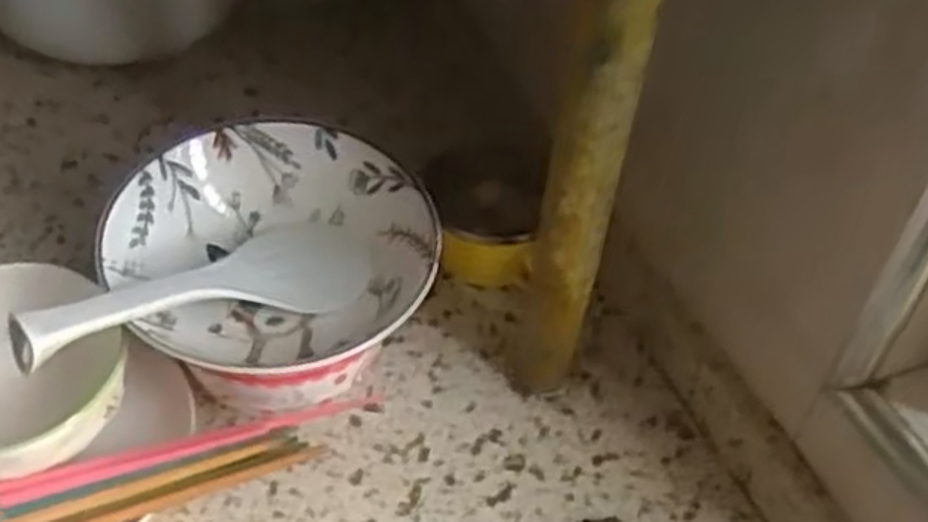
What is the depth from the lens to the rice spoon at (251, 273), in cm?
53.7
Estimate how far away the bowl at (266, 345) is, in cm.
57.1
